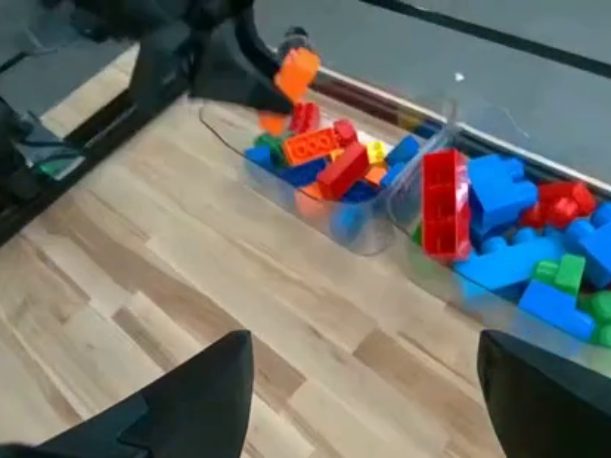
Operator: If the gripper pushed the blue block at (x=548, y=303) sideways away from itself, which way would the blue block at (x=548, y=303) slide, right or left, from the camera's view?
Robot: Right.
Operator: To approach the blue block at (x=548, y=303) from its side facing away from the gripper, should you come in from the right or left, in the camera's view?
Robot: Right.
Operator: Scrolling through this picture from its upper end, which of the blue block at (x=548, y=303) or the red block at (x=344, y=172) do you come across first?
Robot: The red block.
